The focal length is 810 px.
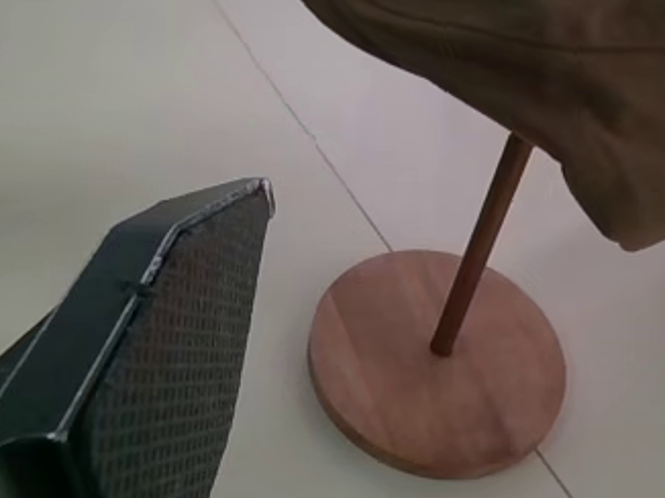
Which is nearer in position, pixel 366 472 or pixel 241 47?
pixel 366 472

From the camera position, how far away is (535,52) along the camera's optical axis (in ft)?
0.680

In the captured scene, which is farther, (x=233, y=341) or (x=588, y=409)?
(x=588, y=409)

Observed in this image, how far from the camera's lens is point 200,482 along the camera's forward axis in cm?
8.4

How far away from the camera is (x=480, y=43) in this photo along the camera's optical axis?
8.31 inches

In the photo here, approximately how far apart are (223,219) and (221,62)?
533mm

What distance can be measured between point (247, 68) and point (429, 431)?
12.37 inches

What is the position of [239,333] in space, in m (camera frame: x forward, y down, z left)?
(0.097, 0.010, 0.010)

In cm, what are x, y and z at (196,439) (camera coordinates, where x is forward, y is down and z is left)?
(8.3, 1.8, 1.3)

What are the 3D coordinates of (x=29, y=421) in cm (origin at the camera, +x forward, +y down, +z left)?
(6.2, 1.2, 2.1)

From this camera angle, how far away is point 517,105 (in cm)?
21.7

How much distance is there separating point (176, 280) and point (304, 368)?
36.1 cm

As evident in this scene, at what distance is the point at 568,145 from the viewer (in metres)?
0.216

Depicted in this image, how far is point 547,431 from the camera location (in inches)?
16.26

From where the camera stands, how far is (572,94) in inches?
8.34

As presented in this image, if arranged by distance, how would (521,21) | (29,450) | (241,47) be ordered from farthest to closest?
(241,47) → (521,21) → (29,450)

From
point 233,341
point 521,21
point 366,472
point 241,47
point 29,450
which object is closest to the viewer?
point 29,450

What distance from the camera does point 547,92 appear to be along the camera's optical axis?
0.700 feet

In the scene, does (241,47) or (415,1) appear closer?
(415,1)

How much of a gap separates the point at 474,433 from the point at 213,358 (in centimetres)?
34.1

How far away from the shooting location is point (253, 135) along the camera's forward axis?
0.546 m

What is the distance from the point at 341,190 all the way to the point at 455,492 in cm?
20.9
